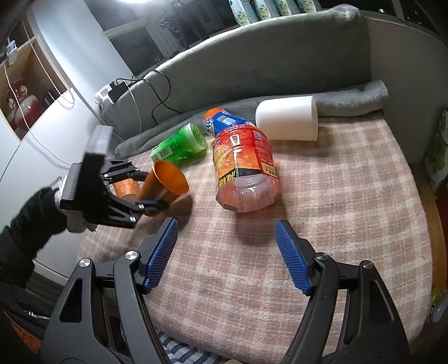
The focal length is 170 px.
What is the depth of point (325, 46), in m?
0.214
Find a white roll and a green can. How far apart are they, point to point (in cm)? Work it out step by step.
White roll: at (290, 118), depth ≈ 23.8 cm
Green can: at (189, 142), depth ≈ 34.3 cm
Offset across the image ≈ 17.3 cm
Depth offset = 34.3 - 23.8 = 10.5 cm
Distance = sqrt(offset across the image^2 + depth offset^2) = sqrt(17.3^2 + 10.5^2) = 20.2 cm
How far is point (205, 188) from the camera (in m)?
0.310
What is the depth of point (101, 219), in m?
0.186
